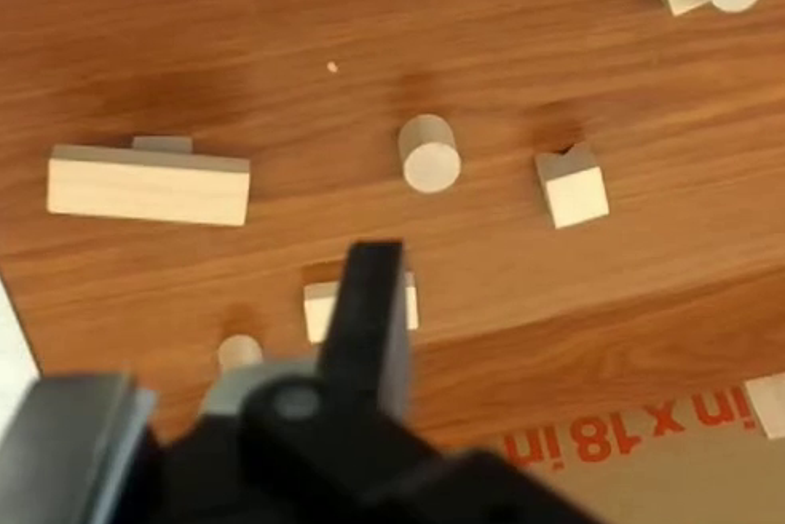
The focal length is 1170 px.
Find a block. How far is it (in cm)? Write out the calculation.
Position in the image: (107, 181)
Edges: (49, 177), (248, 191)
Span in the image = √((248 - 49)² + (191 - 177)²) = 199 px
Actual span ≈ 9.0 cm
Distance from the camera = focal length × actual span / span in the image = 1170 × 9.0 / 199 = 52.9 cm
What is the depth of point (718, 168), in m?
0.661
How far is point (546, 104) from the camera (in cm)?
61.8
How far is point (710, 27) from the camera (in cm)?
61.3
